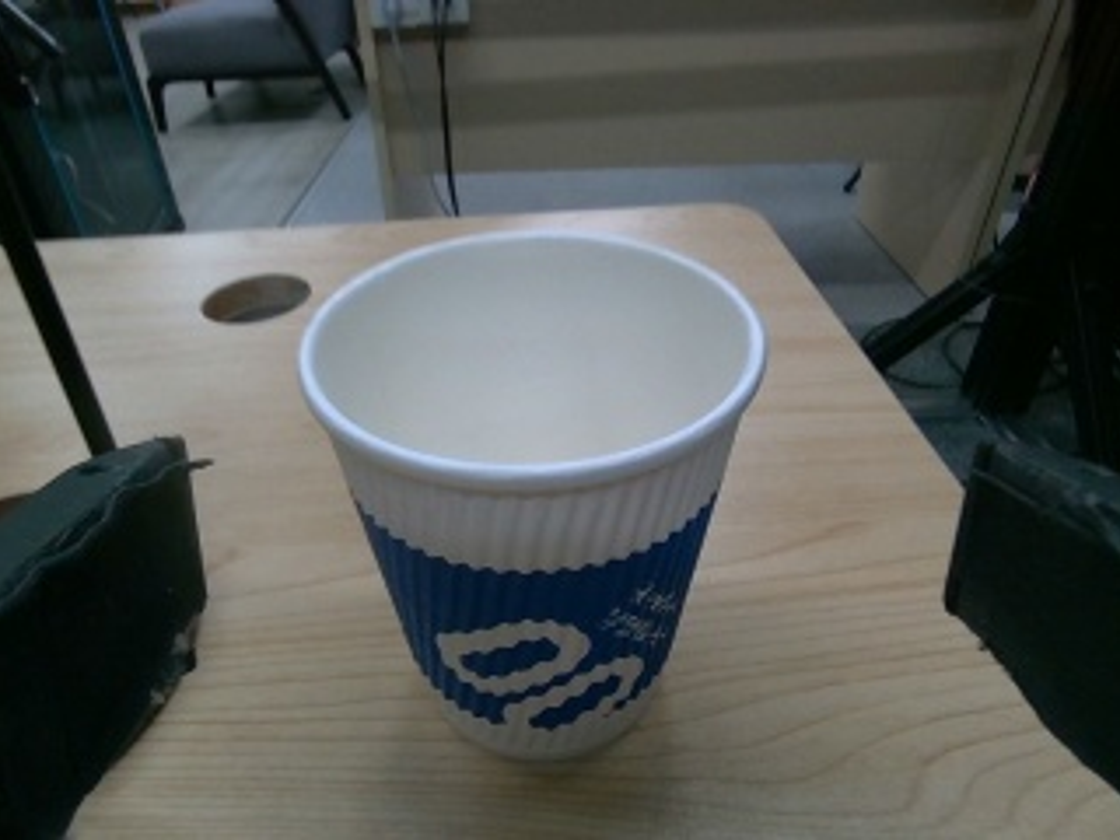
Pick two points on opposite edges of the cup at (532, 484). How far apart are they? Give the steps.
Physical span ≈ 6.8 cm
Edge pixels: (312, 411), (700, 541)
Apparent span = √((700 − 312)² + (541 − 411)²) = 409 px
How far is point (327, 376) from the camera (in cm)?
13.5
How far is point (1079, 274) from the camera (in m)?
1.13
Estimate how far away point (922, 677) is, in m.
0.18
